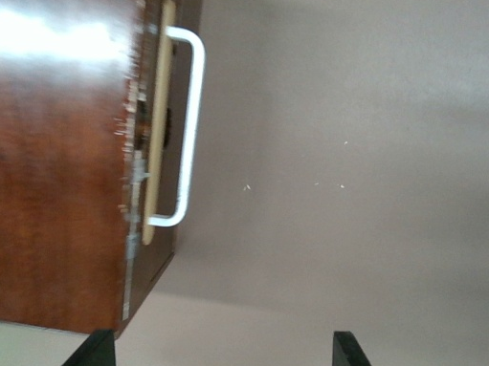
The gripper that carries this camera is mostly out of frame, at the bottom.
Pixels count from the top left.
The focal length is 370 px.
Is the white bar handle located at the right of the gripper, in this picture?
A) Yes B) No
B

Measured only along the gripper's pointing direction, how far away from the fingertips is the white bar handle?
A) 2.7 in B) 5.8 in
B

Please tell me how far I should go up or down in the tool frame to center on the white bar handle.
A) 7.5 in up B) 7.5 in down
A

